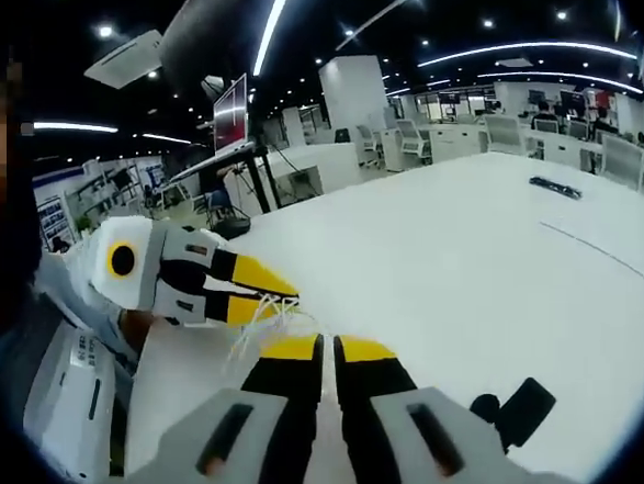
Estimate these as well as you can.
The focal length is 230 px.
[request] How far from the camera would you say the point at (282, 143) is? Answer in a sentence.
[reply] The z-distance from the camera to the point at (282, 143) is 5285 mm.
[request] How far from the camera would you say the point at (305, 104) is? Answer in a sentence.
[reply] The z-distance from the camera to the point at (305, 104) is 5069 mm.
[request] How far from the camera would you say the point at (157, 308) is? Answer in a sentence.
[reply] The z-distance from the camera to the point at (157, 308) is 150 mm.
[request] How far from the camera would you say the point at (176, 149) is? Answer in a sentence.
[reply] The z-distance from the camera to the point at (176, 149) is 4808 mm.
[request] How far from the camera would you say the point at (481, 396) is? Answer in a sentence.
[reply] The z-distance from the camera to the point at (481, 396) is 103 mm.
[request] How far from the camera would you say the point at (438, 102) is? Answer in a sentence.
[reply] The z-distance from the camera to the point at (438, 102) is 4316 mm.
